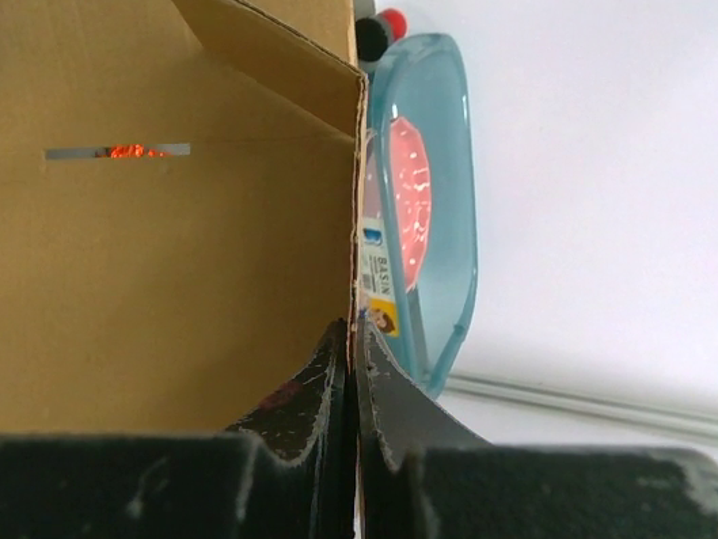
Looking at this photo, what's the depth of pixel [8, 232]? 19.6 cm from the camera.
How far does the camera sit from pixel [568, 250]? I'd estimate 66.5 cm.
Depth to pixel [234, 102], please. 17.6 cm, roughly.
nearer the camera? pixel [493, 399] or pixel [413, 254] pixel [413, 254]
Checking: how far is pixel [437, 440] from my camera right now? Depth: 7.3 cm.
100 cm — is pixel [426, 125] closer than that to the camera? yes
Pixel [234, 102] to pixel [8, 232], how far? Approximately 9.9 cm.
